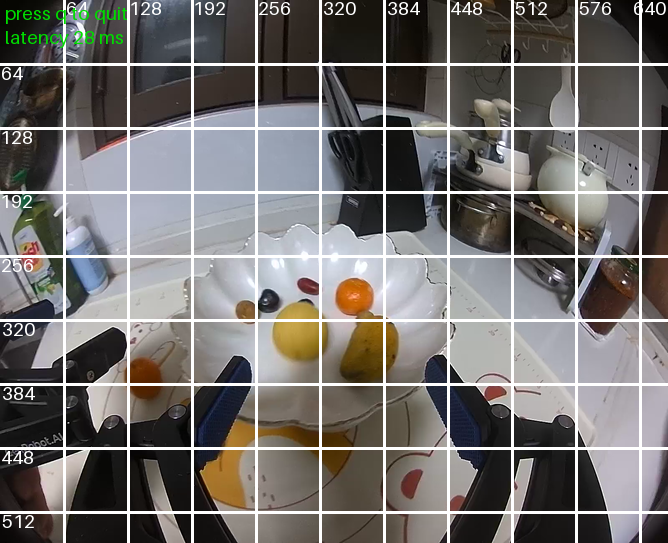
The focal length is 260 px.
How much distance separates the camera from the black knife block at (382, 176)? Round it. 0.40 metres
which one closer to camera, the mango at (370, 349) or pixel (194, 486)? pixel (194, 486)
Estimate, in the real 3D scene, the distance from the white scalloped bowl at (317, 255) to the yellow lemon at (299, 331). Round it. 0.15 metres
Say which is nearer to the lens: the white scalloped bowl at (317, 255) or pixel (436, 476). pixel (436, 476)
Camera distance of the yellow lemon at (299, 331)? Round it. 0.23 metres
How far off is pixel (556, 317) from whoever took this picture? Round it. 0.32 metres
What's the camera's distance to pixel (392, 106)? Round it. 0.50 metres
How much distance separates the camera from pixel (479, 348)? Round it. 0.28 metres
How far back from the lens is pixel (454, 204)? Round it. 0.47 metres
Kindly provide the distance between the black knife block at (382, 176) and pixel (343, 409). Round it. 0.36 metres
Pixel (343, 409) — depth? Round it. 0.21 metres
